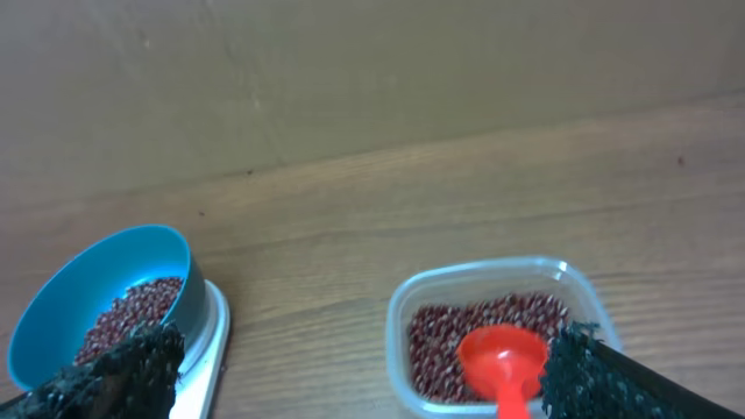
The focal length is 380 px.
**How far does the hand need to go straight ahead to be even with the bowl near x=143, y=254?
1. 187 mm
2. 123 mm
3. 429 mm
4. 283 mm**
4.

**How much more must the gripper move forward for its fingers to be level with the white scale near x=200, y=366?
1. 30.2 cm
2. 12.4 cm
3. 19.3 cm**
3.

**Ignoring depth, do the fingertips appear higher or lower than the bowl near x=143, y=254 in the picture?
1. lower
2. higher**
1.

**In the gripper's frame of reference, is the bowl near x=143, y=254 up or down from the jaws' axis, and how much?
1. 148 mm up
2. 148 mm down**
2.

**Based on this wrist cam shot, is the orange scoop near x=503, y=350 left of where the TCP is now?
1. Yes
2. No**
2.

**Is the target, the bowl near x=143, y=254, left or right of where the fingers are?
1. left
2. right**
1.

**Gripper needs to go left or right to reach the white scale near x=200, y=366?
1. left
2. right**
1.

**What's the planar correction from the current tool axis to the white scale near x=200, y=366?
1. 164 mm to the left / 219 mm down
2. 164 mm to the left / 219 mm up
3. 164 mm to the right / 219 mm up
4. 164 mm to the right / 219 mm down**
1.

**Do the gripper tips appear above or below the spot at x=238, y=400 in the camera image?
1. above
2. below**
1.

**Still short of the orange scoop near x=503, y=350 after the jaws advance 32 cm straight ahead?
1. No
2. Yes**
1.

